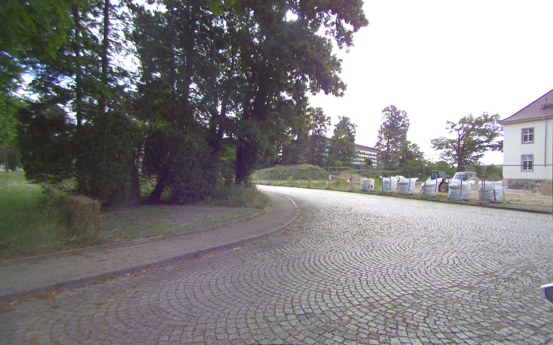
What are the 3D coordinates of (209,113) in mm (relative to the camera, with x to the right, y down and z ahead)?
(-3394, -2864, 13955)

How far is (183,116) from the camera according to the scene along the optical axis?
40.1 feet

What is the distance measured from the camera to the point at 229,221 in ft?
27.7

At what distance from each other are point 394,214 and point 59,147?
38.0ft

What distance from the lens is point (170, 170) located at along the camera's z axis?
12.1 m

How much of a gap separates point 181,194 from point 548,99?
5313 cm

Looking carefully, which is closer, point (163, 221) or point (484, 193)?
point (163, 221)

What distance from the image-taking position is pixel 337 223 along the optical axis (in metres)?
8.88

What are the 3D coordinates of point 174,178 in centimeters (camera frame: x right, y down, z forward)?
(-429, 14, 1166)

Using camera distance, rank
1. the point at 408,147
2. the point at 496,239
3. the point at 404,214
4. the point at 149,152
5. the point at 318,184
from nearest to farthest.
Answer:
the point at 496,239 → the point at 404,214 → the point at 149,152 → the point at 318,184 → the point at 408,147

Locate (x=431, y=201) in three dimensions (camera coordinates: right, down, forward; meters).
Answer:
(8.15, 1.38, 15.11)

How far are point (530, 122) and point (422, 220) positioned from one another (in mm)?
45685

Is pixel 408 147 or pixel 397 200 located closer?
pixel 397 200

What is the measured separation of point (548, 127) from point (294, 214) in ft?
155

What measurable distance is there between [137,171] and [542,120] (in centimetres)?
5147

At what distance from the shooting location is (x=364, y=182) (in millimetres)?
23854

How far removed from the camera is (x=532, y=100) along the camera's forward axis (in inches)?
1700

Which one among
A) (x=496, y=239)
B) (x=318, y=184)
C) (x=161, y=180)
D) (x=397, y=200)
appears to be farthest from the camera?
(x=318, y=184)

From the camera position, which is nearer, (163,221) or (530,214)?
(163,221)

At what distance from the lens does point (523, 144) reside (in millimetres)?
41801

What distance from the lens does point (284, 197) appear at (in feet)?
55.1

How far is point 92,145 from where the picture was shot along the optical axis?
888 centimetres

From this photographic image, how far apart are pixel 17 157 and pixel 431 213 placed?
14224 mm
